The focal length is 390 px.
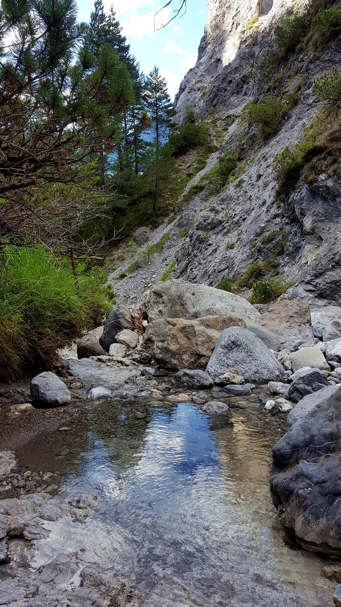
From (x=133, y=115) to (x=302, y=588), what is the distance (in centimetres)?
468

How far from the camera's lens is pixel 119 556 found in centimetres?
251

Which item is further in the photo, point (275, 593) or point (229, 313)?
point (229, 313)

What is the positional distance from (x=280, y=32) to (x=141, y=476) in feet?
82.8

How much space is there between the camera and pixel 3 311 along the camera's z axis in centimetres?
502

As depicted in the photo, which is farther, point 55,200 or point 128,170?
point 128,170

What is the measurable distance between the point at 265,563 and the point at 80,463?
1951mm

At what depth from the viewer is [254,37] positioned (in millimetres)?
36413

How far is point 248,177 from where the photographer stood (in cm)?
2061

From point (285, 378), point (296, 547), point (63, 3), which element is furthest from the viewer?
point (285, 378)

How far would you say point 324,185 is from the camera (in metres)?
12.4

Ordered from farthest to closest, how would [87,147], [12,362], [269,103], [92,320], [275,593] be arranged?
[269,103] > [92,320] > [12,362] > [87,147] > [275,593]

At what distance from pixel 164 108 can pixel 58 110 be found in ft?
106

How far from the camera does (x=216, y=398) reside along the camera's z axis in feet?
20.2

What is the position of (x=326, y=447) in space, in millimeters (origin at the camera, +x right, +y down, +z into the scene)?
(1164, 1072, 2947)

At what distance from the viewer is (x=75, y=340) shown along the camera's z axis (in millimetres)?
6899

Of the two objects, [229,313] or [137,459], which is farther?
[229,313]

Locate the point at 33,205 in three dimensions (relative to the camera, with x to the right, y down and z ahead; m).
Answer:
(-1.28, -0.92, 3.70)

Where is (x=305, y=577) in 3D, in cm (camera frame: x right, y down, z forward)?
(79, 159, 232)

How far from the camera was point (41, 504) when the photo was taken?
2.97m

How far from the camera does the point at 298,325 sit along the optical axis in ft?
31.0

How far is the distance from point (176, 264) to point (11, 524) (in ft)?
69.4

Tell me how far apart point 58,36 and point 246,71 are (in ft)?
127
